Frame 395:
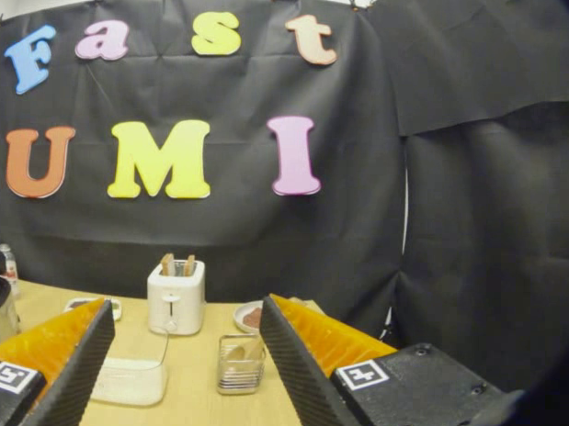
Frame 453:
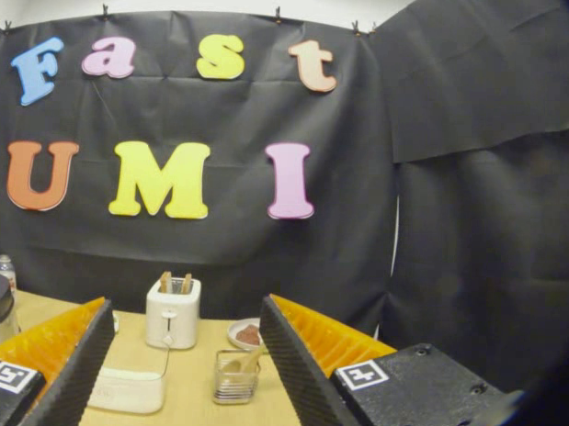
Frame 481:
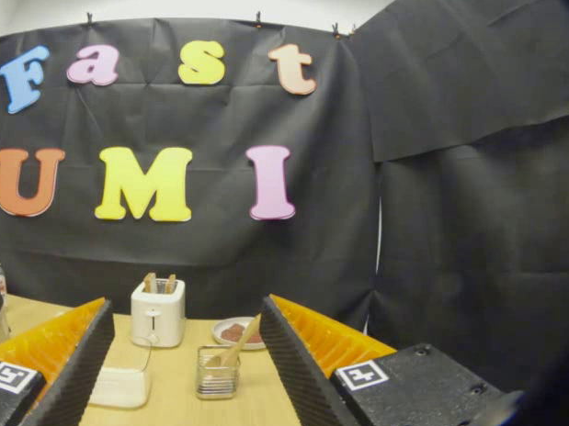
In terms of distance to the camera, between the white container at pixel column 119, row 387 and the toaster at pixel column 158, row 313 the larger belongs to the toaster.
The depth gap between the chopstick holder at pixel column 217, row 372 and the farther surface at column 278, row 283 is 638 millimetres.
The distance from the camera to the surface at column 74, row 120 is 883 millimetres.
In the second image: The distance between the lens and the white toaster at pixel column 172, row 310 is 602 millimetres.
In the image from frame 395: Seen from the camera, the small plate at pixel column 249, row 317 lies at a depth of 731 millimetres.
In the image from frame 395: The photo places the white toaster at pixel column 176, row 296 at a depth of 585 millimetres.
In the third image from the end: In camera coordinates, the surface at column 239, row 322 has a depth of 689 millimetres.
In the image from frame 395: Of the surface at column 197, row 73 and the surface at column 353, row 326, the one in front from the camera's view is the surface at column 197, row 73.
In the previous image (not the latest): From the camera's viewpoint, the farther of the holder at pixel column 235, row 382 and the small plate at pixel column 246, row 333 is the small plate.
